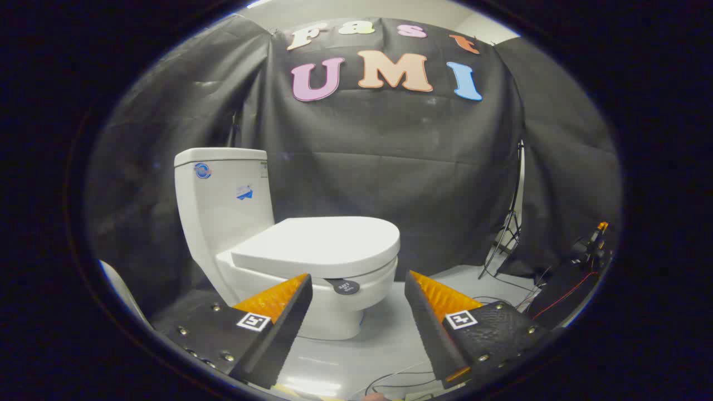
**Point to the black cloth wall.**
column 390, row 156

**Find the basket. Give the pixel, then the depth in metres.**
can't see any basket

